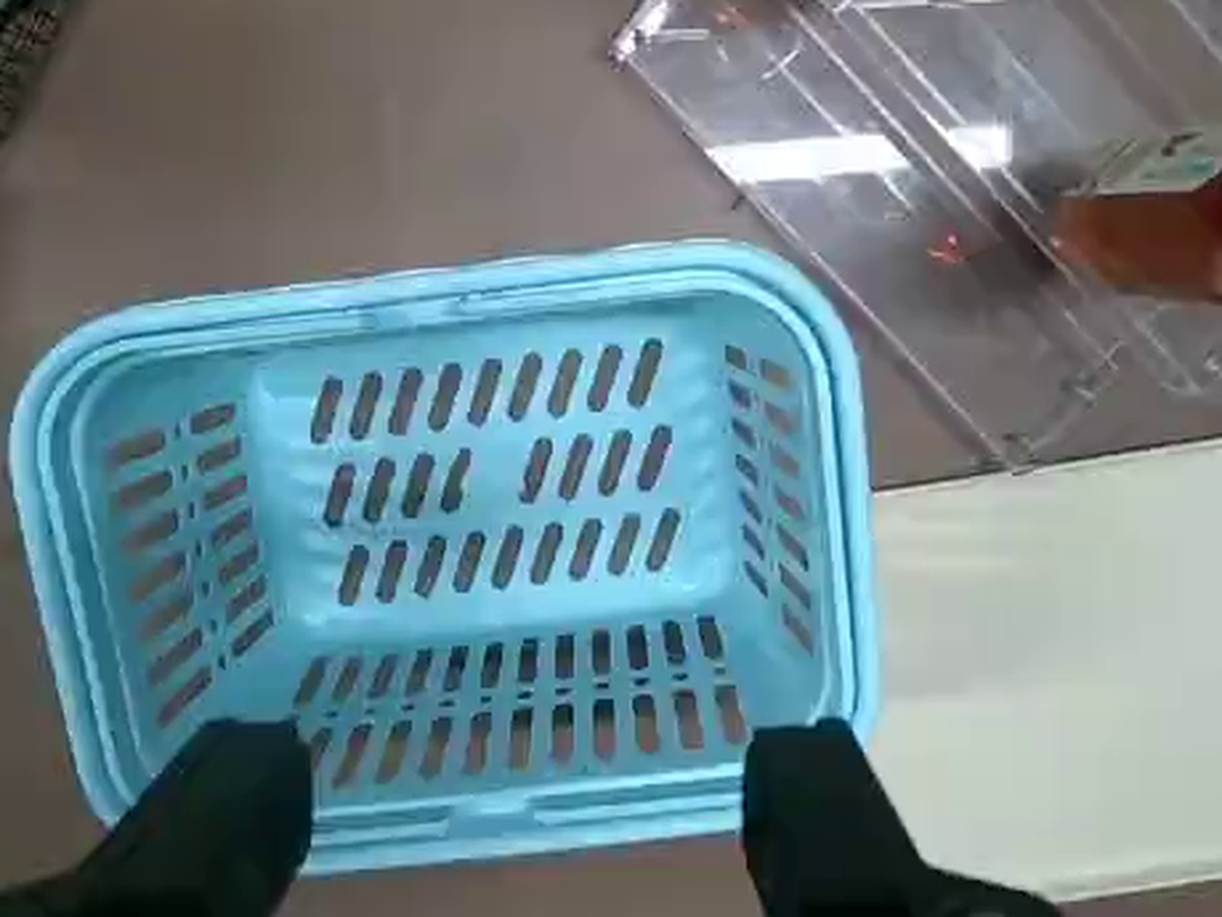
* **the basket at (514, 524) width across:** 31.9 centimetres
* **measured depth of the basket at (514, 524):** 57.2 centimetres
